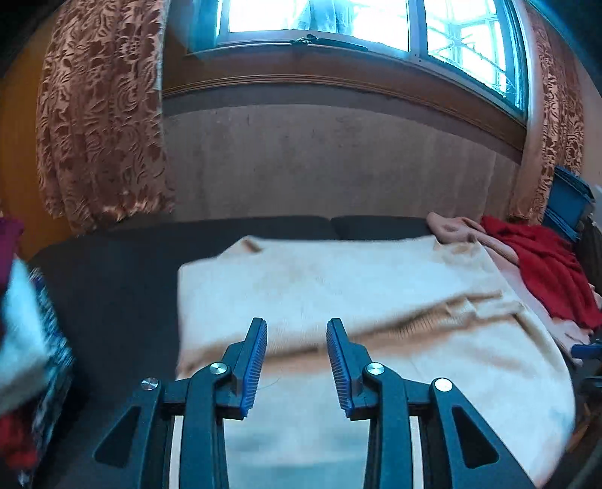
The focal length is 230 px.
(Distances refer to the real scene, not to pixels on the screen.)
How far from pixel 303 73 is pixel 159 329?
2.083 ft

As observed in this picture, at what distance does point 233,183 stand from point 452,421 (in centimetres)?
67.3

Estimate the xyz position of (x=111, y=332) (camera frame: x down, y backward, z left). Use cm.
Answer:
(9.5, -21.1, 23.6)

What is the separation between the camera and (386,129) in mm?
568

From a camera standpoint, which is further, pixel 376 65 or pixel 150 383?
pixel 376 65

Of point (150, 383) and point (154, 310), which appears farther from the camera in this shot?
point (154, 310)

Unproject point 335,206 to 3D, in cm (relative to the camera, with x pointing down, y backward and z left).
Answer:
(-15.7, -69.9, -11.6)

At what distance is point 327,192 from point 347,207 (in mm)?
85

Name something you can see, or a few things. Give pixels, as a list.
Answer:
- dark couch [113, 271]
- cream sweater [339, 286]

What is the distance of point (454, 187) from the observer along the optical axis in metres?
0.690

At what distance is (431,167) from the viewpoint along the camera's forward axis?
2.112 ft

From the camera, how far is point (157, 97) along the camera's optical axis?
1.240 feet

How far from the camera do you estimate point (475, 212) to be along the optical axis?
29.93 inches

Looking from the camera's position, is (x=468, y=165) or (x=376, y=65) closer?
(x=376, y=65)

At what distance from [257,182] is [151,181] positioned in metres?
0.300

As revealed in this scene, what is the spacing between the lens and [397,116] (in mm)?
546

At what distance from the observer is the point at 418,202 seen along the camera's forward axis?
28.18 inches

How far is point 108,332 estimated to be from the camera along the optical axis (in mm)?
209
